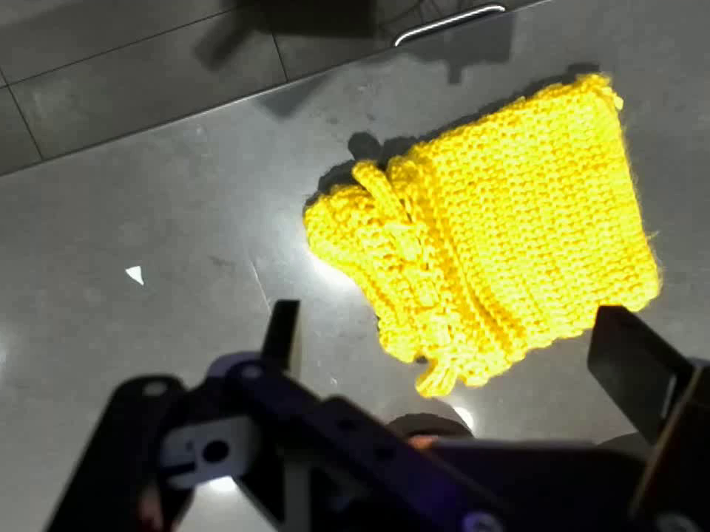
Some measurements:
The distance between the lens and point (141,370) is forty-two centimetres.
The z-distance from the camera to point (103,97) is one hundred fourteen centimetres.
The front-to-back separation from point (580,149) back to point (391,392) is seven centimetres.
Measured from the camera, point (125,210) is thirty-eight centimetres away.
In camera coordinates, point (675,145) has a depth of thirty-eight centimetres.
